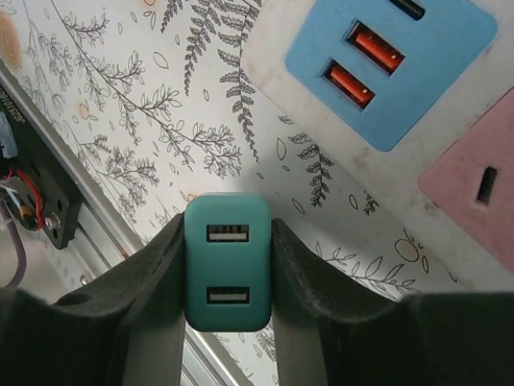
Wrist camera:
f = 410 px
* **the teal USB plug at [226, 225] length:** 0.040 m
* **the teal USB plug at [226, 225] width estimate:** 0.025 m
